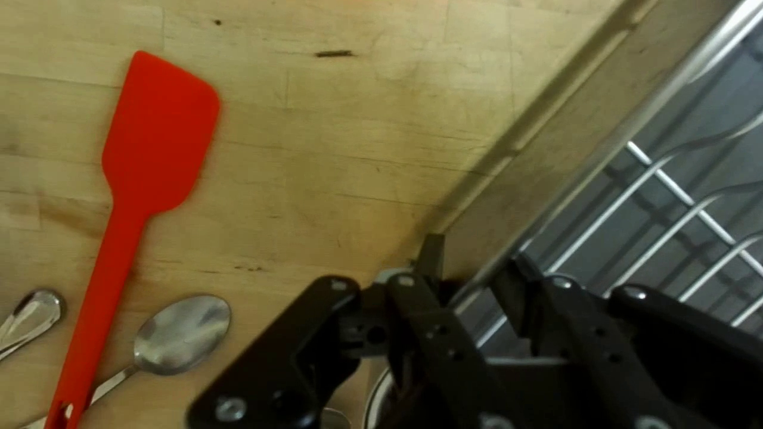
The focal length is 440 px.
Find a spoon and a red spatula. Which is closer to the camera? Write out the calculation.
Spoon: pixel (179, 337), depth ~ 28.0 cm
Red spatula: pixel (168, 106), depth ~ 25.0 cm
Depths: 25.0 < 28.0
Closer to the camera: red spatula
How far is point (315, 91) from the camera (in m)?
0.250
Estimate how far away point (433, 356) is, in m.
0.089
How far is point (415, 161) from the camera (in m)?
0.258
